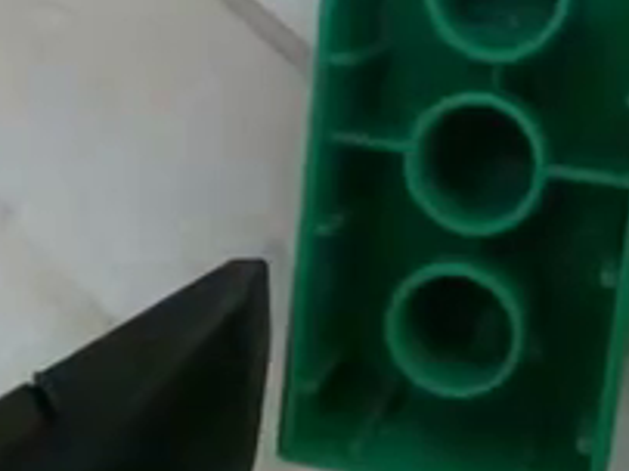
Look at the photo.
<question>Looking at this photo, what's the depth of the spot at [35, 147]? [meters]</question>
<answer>0.125 m</answer>
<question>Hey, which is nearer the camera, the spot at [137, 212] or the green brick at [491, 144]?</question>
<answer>the green brick at [491, 144]</answer>
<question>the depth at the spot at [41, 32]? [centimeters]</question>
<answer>12.1 cm</answer>
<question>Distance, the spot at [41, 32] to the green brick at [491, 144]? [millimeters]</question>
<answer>58 mm</answer>
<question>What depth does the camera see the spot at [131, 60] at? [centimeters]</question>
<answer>11.8 cm</answer>
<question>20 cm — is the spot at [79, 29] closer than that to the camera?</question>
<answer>yes</answer>
